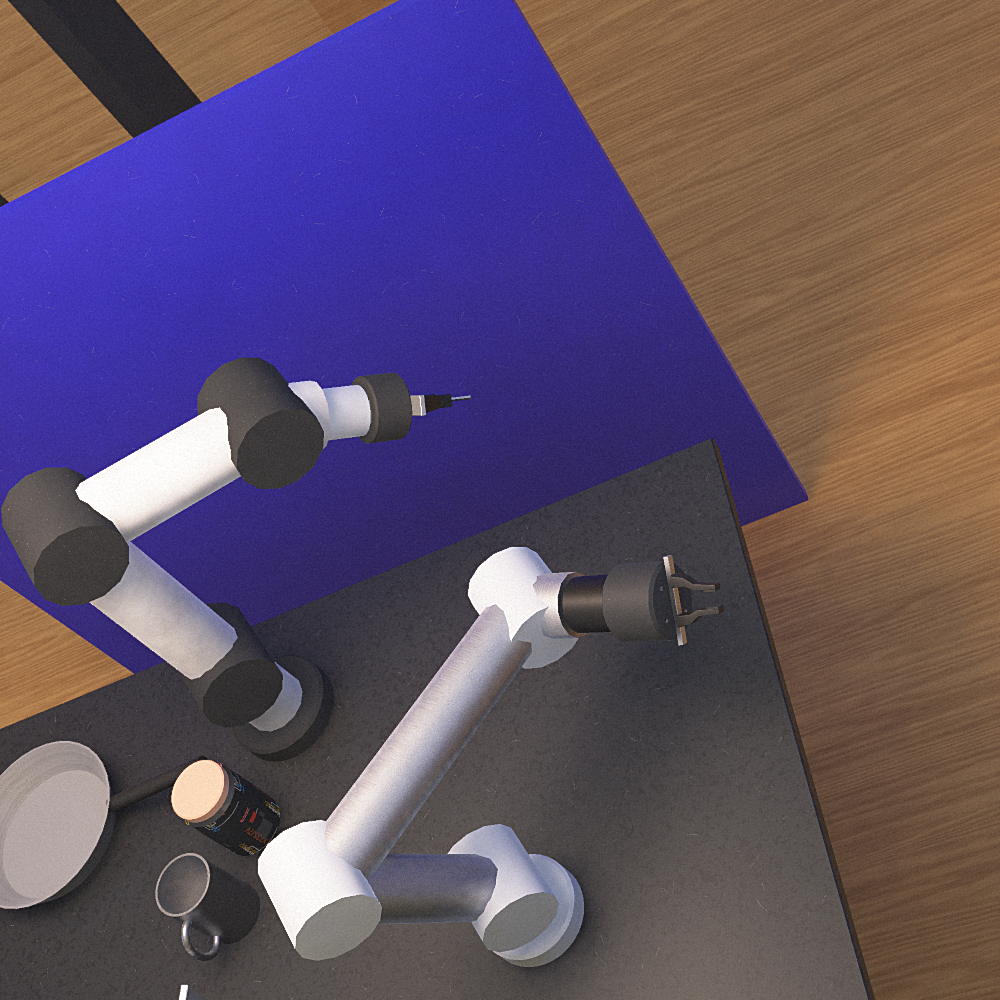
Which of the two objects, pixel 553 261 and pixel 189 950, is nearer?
pixel 189 950

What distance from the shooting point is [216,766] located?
202.6 centimetres

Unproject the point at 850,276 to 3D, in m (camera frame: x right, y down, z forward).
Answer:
(0.638, -0.407, 2.973)

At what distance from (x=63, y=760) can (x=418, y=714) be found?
80.7cm

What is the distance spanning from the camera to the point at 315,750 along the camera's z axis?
2.137 m

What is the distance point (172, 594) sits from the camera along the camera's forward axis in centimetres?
192.8

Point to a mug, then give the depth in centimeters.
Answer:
[217, 907], 198.0 centimeters

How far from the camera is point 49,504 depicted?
1.792 m

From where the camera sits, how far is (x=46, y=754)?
2.306 meters

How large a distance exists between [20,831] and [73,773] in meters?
0.108

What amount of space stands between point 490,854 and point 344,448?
88.5 centimetres

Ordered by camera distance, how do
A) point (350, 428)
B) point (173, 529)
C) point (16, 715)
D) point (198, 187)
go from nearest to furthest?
point (350, 428) < point (198, 187) < point (173, 529) < point (16, 715)

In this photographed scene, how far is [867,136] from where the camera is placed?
10.266ft

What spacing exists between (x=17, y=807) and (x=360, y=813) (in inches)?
34.22

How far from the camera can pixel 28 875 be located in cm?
224.5

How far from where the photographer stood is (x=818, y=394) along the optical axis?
2.870 meters

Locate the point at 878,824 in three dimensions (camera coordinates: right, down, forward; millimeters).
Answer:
(561, 481, 2421)

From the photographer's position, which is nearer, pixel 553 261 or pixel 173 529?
pixel 553 261
